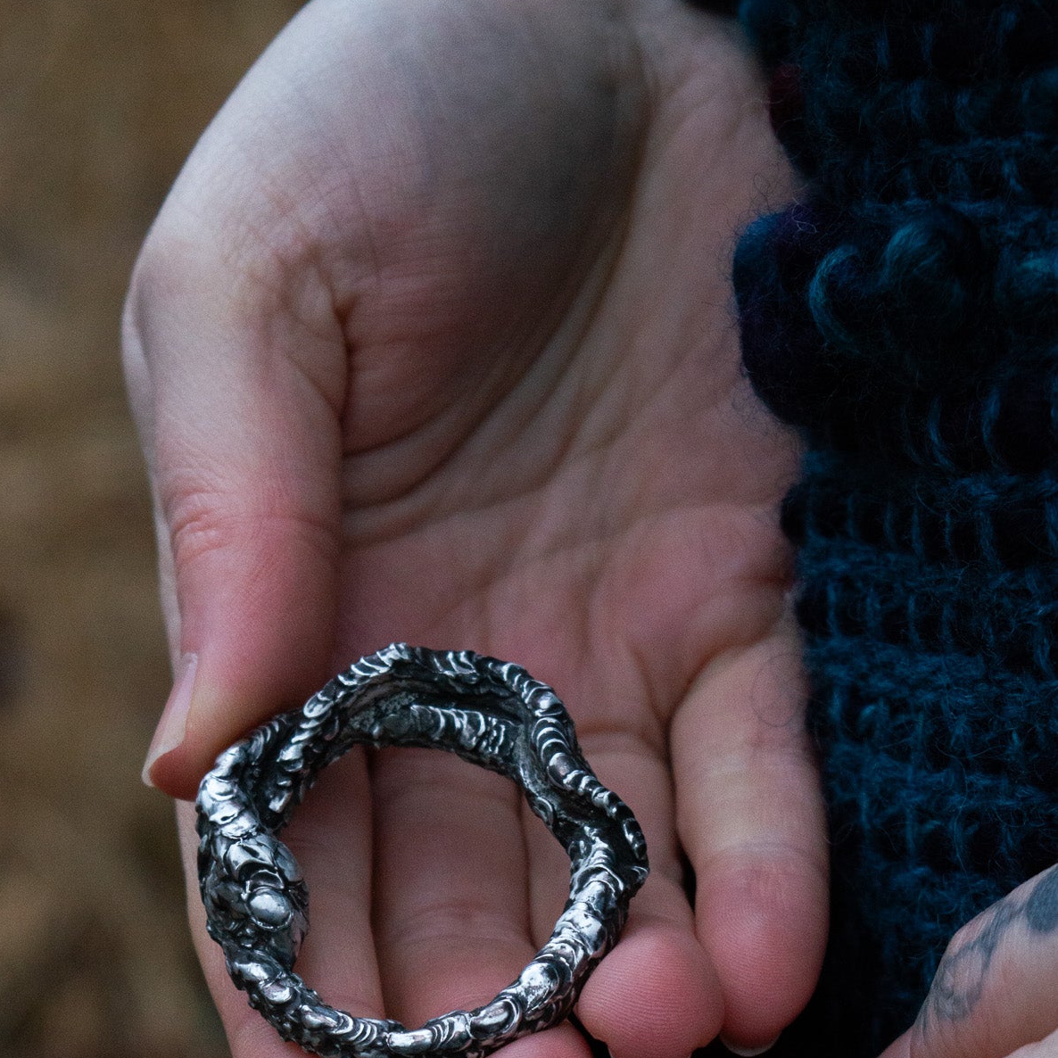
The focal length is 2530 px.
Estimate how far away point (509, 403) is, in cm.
42.3
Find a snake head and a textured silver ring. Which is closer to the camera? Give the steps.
Snake head: at (269, 896), depth ≈ 35.7 cm
Textured silver ring: at (452, 726), depth ≈ 39.3 cm
Compare the depths: 35.7 < 39.3
Closer: snake head
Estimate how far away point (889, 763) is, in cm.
36.8
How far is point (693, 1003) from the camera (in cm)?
34.2
